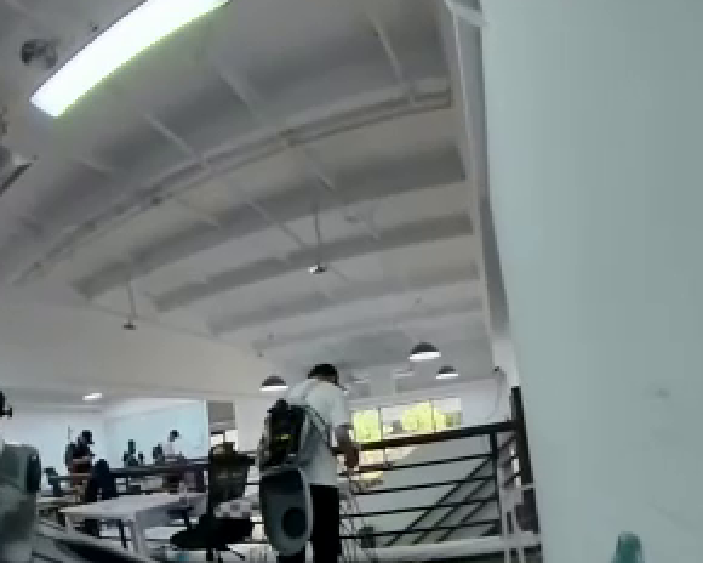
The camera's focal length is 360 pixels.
measured depth of point <187, 105> (feet):
9
farther from camera (point <413, 168> vs point <233, 124>):
point <413, 168>
distance from camera to point <338, 156> (feet):
12
